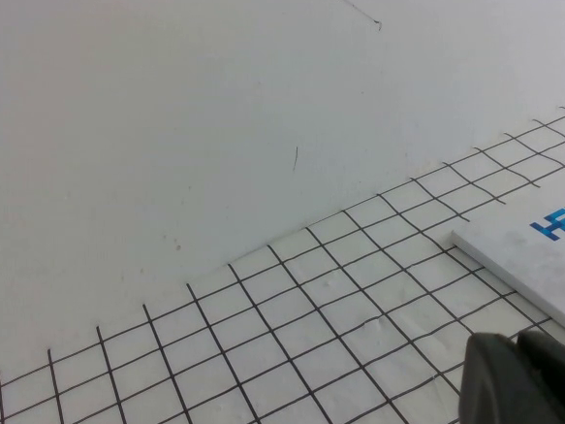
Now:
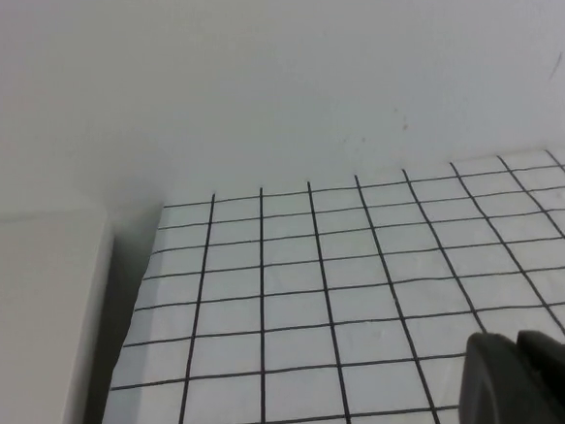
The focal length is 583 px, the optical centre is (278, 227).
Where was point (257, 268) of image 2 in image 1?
out of view
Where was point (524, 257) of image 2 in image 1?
[311, 373]
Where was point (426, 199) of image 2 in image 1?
[216, 319]
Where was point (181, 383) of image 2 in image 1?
out of view
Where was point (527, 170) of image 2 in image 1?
[296, 258]
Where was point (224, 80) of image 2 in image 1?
out of view
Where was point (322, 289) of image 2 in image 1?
out of view
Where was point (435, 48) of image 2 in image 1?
[181, 183]
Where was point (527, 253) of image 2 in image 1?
[313, 368]
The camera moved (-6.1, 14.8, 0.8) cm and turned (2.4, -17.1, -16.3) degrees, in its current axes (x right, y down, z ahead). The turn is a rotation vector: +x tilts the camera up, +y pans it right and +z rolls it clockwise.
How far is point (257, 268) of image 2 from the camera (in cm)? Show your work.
In image 1: out of view, so can't triangulate
Depth ≈ 50.4 cm
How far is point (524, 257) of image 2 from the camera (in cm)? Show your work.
In image 1: (311, 373)
Lens distortion: small
With the camera's turn undone = (311, 373) rotated by (-2.4, 17.1, 16.3) degrees = (443, 437)
Disparity in y = 437 - 257 = 180 px
Pixels from centre = 437 - 227 = 210 px
Depth = (focal length · move down - pixels from centre · move ahead) / disparity = (583 · 14.8 - 210 · 0.8) / 180 = (8628.4 - 168) / 180 = 8460.4 / 180 = 47.0 cm
